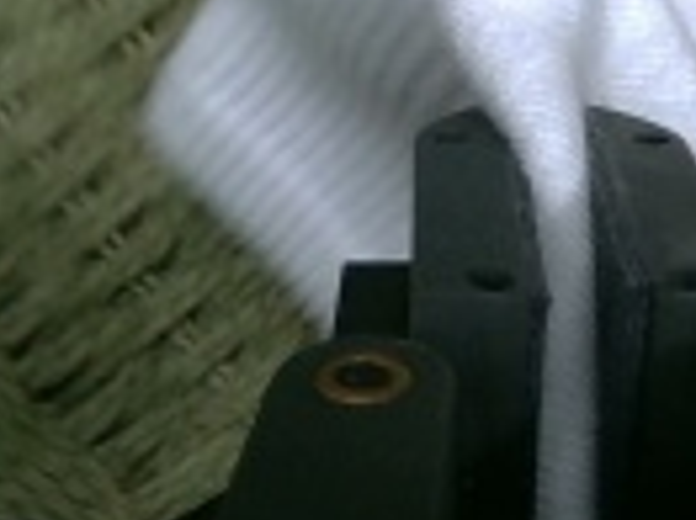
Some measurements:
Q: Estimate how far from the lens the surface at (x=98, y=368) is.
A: Roughly 20.7 centimetres.
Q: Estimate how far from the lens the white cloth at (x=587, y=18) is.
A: Roughly 11.4 centimetres.
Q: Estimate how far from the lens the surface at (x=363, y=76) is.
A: Roughly 14.2 centimetres.
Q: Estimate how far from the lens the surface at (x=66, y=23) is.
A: Roughly 20.6 centimetres.
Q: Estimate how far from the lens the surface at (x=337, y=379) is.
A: Roughly 7.7 centimetres.
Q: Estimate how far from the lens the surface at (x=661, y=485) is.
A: Roughly 8.5 centimetres.
